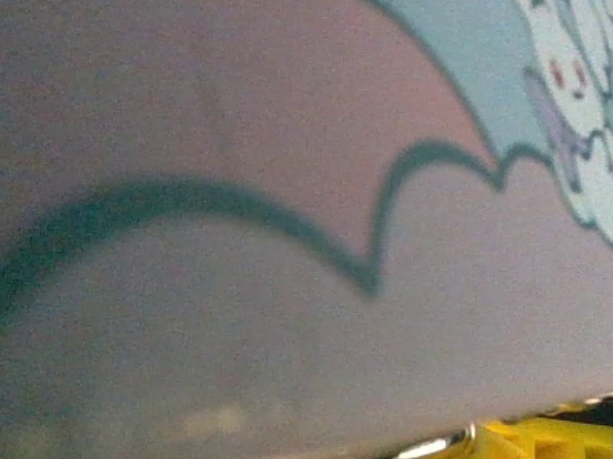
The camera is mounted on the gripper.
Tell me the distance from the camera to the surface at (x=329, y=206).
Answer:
approximately 53mm
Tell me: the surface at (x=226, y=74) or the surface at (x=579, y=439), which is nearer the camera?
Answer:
the surface at (x=226, y=74)
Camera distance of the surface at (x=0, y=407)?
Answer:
approximately 39mm
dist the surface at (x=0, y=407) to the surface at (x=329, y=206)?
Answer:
approximately 29mm
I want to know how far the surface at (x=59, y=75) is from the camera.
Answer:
approximately 43mm
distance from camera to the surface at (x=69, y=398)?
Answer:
approximately 41mm
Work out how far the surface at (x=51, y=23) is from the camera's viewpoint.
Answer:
approximately 43mm
